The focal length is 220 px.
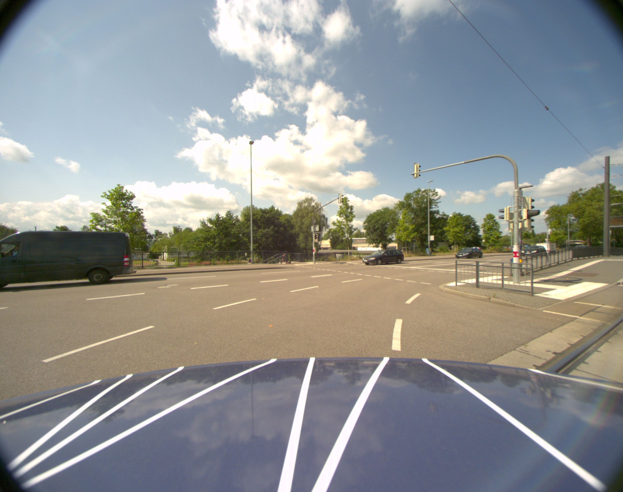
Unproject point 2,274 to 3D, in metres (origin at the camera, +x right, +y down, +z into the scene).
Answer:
(-12.95, 1.09, 9.13)

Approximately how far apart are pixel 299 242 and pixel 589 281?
47.0 metres

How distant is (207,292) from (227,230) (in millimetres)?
37684

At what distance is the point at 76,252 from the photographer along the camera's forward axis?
1036cm

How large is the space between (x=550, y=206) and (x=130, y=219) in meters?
101

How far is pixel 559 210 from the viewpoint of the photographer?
6655 centimetres

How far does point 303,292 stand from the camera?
862 cm

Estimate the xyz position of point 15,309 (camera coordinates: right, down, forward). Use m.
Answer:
(-8.85, 1.81, 6.52)

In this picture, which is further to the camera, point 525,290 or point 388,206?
point 388,206

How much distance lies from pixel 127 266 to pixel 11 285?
387cm

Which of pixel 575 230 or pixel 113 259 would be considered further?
pixel 575 230

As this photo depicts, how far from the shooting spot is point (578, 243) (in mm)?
74285

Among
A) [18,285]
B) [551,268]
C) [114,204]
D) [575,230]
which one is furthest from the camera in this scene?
[575,230]

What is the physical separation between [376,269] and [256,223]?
3807cm

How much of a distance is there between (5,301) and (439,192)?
205ft

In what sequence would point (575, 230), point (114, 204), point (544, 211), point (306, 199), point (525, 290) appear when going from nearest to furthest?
point (525, 290)
point (114, 204)
point (306, 199)
point (575, 230)
point (544, 211)

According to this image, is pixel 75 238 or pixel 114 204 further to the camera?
pixel 114 204

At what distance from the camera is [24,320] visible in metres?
5.45

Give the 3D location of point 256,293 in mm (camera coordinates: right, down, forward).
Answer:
(-2196, 1757, 8489)

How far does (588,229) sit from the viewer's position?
62220mm

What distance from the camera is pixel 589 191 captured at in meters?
61.4

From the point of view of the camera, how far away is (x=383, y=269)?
16.9 m

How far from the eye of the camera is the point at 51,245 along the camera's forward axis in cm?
993
